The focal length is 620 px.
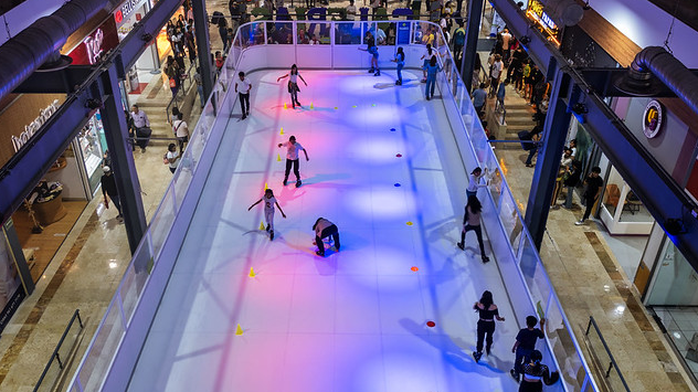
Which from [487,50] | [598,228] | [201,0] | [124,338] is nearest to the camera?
[124,338]

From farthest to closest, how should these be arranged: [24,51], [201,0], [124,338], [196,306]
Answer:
[201,0] → [196,306] → [124,338] → [24,51]

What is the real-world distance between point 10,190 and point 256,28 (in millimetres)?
13870

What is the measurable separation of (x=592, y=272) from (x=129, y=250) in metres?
9.46

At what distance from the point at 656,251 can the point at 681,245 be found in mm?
4810

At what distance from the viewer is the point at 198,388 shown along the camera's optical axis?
357 inches

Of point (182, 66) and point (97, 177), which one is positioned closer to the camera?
point (97, 177)

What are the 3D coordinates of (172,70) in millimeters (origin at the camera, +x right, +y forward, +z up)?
(-5254, 18459, 3750)

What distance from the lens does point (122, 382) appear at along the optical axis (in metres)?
8.81

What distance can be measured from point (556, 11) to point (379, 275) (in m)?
5.54

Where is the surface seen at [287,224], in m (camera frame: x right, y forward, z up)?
(-1.28, 12.85, -0.60)

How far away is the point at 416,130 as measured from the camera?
16.8 meters

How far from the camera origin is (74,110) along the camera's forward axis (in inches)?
373

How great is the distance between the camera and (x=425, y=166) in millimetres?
15135

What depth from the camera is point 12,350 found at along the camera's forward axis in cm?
1036

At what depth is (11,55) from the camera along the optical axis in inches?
282

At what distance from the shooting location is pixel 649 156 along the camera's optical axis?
775 cm

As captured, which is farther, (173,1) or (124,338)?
(173,1)

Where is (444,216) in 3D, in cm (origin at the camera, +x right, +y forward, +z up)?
(201, 1318, -45)

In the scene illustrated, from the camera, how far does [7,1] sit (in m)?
10.7

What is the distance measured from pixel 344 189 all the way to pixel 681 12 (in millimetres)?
7270

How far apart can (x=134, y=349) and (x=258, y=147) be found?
24.8 feet

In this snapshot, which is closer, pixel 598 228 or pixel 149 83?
pixel 598 228
